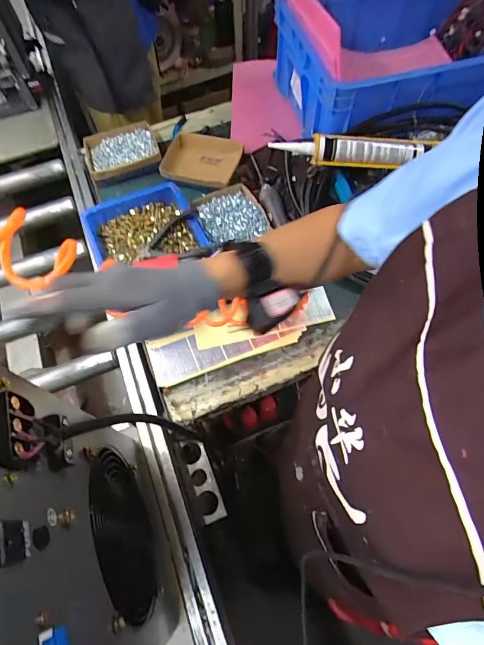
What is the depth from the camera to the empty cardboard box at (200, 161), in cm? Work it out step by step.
Edges: (164, 154), (238, 165)
True size across the view ≈ 17.8 cm
Apparent size = √((238 − 164)² + (165 − 154)²) = 75 px
Focal length ≈ 380 px
Distance = focal length × true size ÷ apparent size = 380 × 17.8 ÷ 75 = 90.2 cm
